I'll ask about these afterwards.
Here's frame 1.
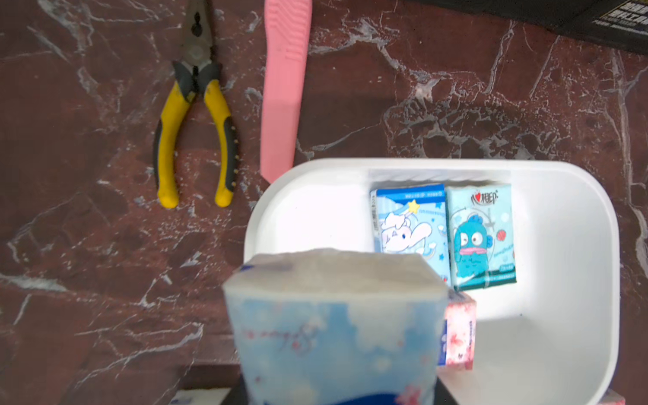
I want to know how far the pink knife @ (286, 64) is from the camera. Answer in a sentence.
From the look of it, the pink knife @ (286, 64) is 217 mm from the camera.
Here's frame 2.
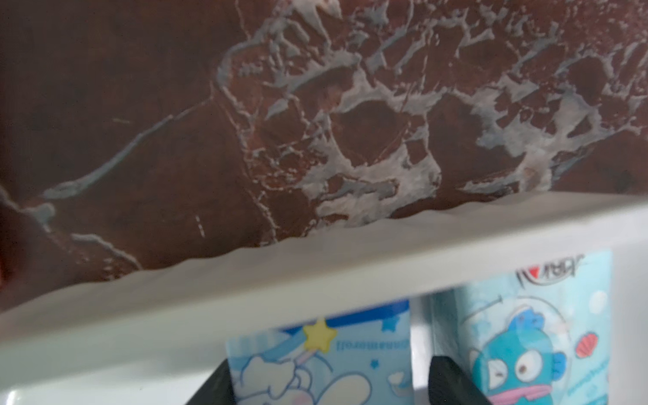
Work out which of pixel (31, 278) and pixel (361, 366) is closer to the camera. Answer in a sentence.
Between pixel (31, 278) and pixel (361, 366), the one more in the foreground is pixel (361, 366).
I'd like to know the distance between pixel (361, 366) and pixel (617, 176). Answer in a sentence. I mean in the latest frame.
distance from pixel (361, 366) to pixel (617, 176) is roughly 128 mm
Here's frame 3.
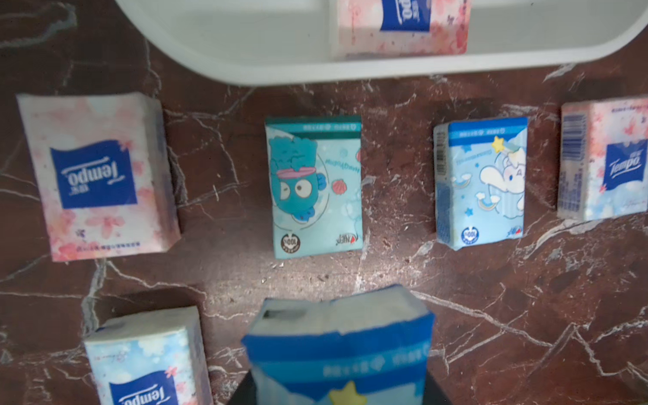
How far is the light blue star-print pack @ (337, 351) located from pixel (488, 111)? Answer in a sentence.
A string stretched from the light blue star-print pack @ (337, 351) to pixel (488, 111) would measure 193 mm.
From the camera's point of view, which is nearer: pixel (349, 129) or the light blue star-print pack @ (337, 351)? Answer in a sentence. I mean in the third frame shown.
The nearer to the camera, of pixel (349, 129) and the light blue star-print pack @ (337, 351), is the light blue star-print pack @ (337, 351).
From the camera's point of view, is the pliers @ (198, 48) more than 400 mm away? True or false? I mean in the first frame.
false
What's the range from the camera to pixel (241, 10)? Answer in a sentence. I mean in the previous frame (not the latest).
The estimated depth of pixel (241, 10) from the camera is 92 mm.
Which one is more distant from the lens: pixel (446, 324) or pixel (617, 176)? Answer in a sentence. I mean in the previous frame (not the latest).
Of pixel (446, 324) and pixel (617, 176), the camera is farther from pixel (617, 176).
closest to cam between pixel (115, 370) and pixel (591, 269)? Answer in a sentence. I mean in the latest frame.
Of pixel (115, 370) and pixel (591, 269), the lower depth value goes to pixel (115, 370).
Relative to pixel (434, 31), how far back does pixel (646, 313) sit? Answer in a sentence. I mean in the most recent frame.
Pixel (646, 313) sits deeper in the scene than pixel (434, 31), by 96 mm.
